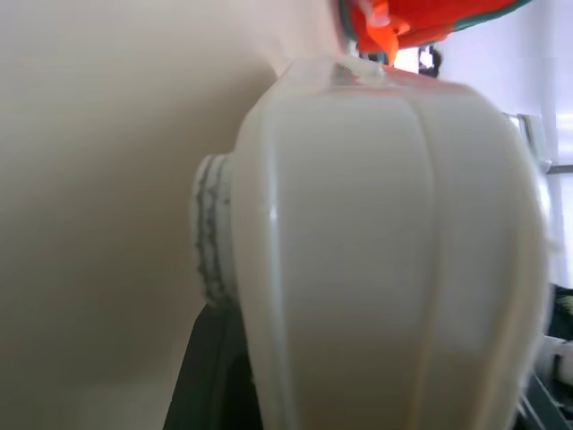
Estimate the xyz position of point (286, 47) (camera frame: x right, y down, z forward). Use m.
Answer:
(0.000, -0.084, 0.176)

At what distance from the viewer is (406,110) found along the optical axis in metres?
0.060

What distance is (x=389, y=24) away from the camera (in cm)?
29.4

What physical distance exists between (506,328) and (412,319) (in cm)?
1.6

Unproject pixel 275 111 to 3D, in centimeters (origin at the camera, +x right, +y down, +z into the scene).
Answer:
(-0.2, -1.8, 6.2)

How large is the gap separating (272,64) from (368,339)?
139 mm

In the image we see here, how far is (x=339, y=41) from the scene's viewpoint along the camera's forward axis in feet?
0.907

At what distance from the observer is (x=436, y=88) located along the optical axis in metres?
0.068

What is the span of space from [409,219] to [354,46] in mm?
296

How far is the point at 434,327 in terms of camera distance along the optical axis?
56 millimetres

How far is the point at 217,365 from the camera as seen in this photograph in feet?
0.204

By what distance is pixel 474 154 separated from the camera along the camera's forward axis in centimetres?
5.9

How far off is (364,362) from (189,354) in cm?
3.2

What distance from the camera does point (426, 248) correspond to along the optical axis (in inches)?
2.22

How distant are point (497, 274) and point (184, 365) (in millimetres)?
57

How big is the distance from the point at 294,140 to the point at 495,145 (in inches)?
1.37

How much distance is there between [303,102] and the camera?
0.062 metres

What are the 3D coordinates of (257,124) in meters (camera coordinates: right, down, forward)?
(-0.005, -0.016, 0.061)
